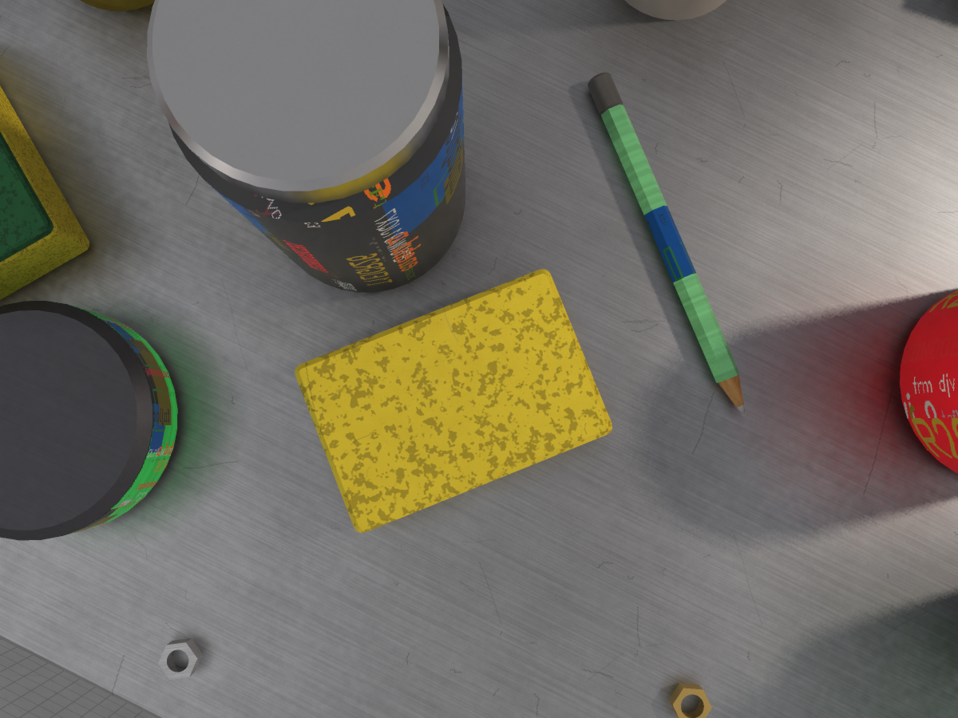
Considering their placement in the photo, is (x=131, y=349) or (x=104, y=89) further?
(x=104, y=89)

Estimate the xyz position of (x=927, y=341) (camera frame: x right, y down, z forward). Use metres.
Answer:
(0.166, -0.006, 0.322)

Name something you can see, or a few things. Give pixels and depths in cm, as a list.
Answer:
- sponge (453, 400): 31.1 cm
- pencil (667, 236): 33.8 cm

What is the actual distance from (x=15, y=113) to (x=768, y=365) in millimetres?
314

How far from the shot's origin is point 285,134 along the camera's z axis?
0.202 metres

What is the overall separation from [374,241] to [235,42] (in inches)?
2.73

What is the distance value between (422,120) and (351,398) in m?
0.132

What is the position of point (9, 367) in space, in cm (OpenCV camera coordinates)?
(-16.5, 0.3, 30.6)

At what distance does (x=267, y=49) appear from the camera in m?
0.204

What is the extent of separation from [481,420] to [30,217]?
17.5 cm

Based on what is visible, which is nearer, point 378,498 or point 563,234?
point 378,498

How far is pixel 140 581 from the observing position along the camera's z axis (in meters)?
0.336

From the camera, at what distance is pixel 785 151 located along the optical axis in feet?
1.149

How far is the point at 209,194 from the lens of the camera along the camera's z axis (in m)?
0.347

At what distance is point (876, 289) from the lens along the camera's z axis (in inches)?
13.64

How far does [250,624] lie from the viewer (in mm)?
335

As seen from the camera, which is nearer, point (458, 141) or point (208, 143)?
point (208, 143)

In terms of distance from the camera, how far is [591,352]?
0.344m
